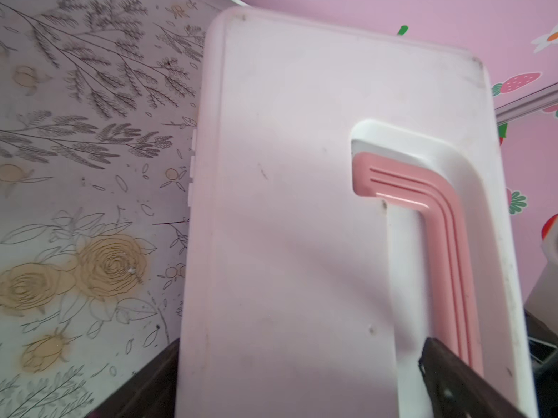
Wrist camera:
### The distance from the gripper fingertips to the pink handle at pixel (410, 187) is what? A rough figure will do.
Around 8 cm, I'd say.

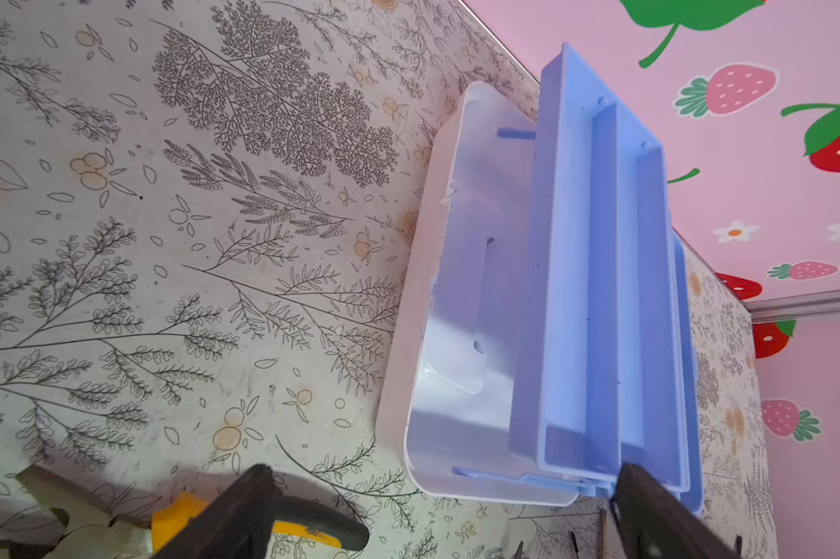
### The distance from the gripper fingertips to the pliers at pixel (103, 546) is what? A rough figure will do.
Around 16 cm, I'd say.

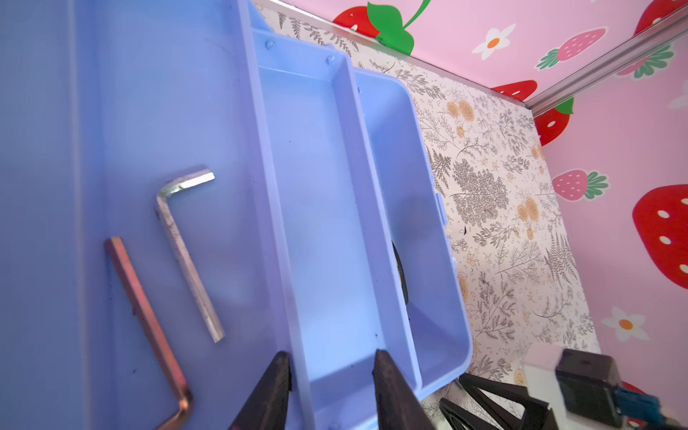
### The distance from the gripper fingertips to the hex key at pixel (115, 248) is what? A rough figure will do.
Around 9 cm, I'd say.

